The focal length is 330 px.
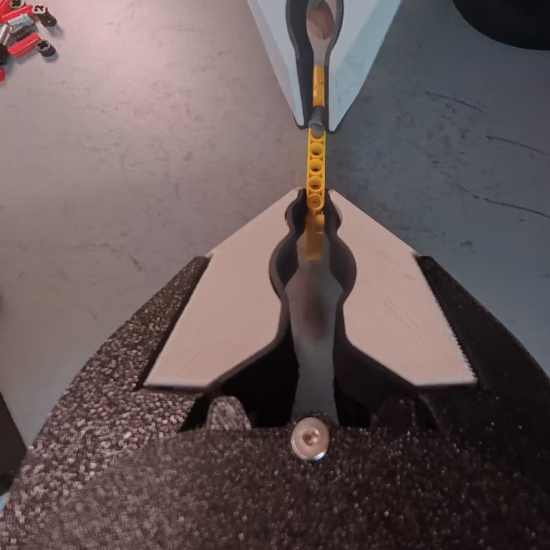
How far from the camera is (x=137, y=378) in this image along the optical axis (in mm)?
72

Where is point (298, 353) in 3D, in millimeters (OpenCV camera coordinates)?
(12, 32, 150)

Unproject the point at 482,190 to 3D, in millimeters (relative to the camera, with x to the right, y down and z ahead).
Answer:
(108, -44, 154)

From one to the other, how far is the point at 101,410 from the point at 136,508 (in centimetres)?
2.1

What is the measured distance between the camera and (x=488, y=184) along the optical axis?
0.506ft

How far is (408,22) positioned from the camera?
0.168 m

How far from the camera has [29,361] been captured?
0.512 feet

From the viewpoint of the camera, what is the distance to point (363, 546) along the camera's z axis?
0.151ft

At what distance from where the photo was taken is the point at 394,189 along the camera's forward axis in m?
0.157

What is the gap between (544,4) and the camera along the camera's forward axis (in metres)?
0.145

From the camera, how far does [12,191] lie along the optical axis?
0.166m

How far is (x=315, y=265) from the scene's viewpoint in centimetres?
15.4

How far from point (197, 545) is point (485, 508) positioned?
0.038m

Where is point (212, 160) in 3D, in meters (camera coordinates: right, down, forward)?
(-0.030, -0.058, 0.164)

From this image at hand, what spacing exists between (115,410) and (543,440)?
7.4cm

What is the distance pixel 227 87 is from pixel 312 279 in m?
0.111
